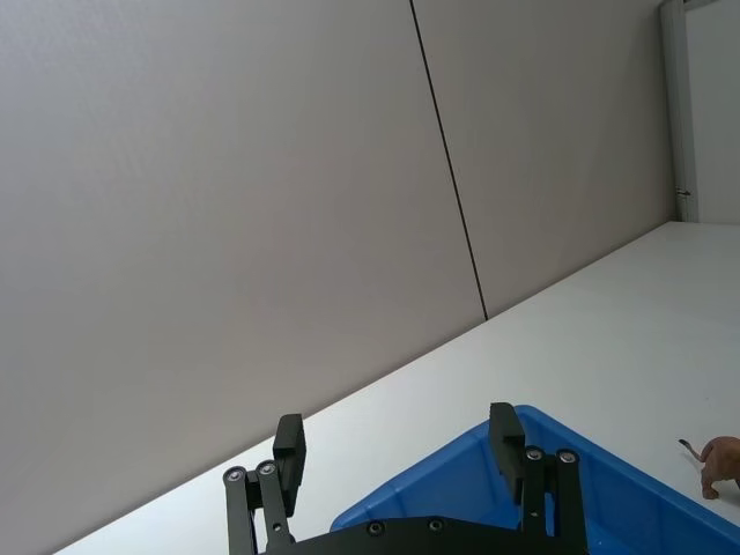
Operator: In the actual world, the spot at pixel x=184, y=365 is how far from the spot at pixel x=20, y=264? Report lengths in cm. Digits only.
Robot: 17.6
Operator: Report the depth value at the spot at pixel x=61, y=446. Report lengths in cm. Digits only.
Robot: 44.0
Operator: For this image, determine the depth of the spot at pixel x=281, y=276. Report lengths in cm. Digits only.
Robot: 51.7
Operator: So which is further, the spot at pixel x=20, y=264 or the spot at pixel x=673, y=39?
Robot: spot at pixel x=673, y=39
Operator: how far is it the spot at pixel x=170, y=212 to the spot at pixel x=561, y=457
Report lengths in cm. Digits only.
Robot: 42.4
